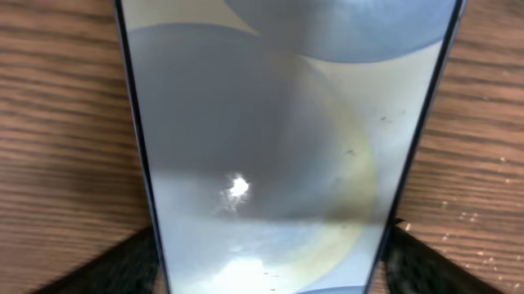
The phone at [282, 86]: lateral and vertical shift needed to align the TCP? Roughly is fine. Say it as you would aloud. One centimetre to the right; six centimetres up.
